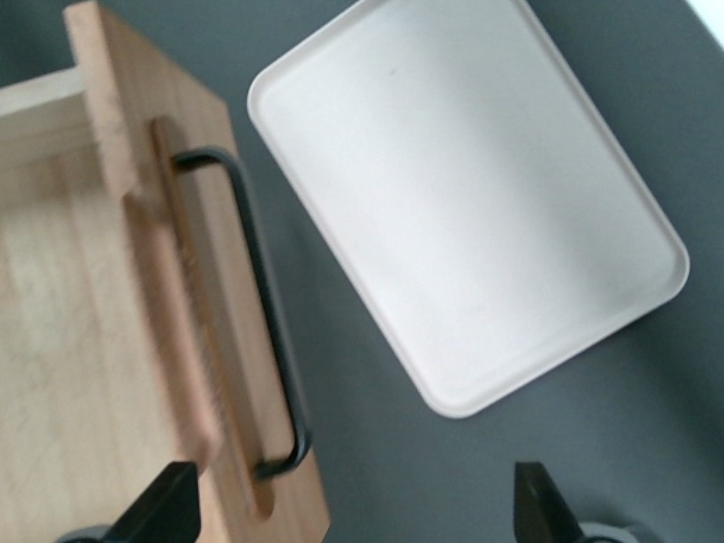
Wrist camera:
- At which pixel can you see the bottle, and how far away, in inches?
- Not visible
- How long would a straight line from pixel x=308, y=305 to pixel x=534, y=291 be?
- Approx. 8.6 inches
- please estimate depth for the raised wooden strip
- Approx. 9.7 inches
